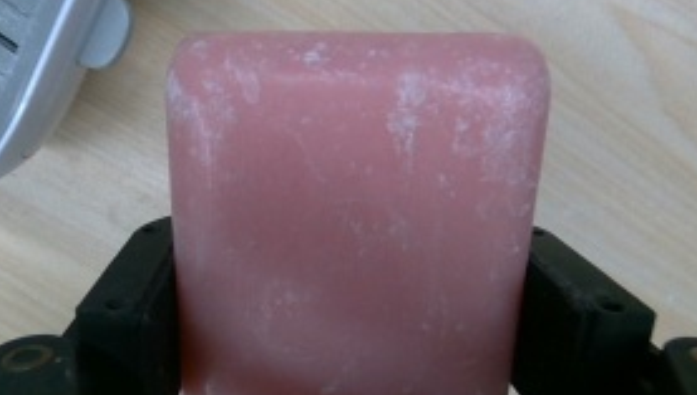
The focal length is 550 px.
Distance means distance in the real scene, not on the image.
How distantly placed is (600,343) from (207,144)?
0.056 m

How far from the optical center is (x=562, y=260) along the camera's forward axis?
85 mm

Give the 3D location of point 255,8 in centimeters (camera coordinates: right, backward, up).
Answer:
(-3.0, -17.3, 6.0)

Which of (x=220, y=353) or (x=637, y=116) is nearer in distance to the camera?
(x=220, y=353)

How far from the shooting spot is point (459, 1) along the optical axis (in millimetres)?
175

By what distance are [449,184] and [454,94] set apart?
0.011 metres

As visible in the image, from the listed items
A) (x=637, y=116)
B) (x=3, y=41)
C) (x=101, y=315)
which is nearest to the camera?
(x=101, y=315)

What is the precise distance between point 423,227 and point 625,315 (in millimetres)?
27

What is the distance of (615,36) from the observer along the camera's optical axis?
0.593 feet

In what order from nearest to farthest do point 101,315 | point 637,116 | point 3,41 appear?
point 101,315 → point 3,41 → point 637,116

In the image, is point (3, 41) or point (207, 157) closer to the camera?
point (207, 157)

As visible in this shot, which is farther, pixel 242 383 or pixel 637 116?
pixel 637 116

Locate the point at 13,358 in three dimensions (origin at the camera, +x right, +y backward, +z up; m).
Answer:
(-0.041, -0.062, -0.020)

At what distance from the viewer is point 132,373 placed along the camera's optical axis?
0.217 feet

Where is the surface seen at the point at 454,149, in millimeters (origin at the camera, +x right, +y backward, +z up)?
(13, -72, 6)

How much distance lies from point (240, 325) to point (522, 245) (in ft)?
0.132

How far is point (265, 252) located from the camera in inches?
2.88

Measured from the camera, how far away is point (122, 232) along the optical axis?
0.188 metres

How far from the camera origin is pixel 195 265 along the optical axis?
2.90 inches

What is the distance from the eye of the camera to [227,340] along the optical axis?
0.248 feet

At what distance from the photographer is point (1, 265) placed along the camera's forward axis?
18.7cm

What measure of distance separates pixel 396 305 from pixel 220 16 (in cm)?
13.0

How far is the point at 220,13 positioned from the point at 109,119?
0.051 m
